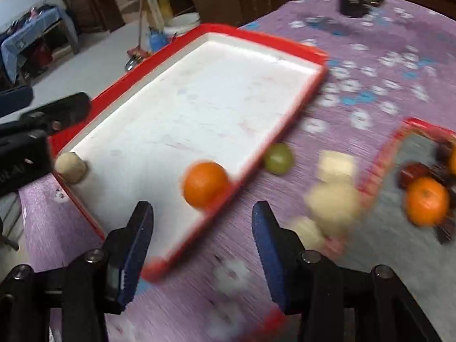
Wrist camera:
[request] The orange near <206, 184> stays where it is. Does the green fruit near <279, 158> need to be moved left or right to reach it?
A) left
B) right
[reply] A)
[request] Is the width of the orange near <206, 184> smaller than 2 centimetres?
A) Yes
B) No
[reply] B)
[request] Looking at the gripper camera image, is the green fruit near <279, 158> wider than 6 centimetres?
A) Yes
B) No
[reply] B)
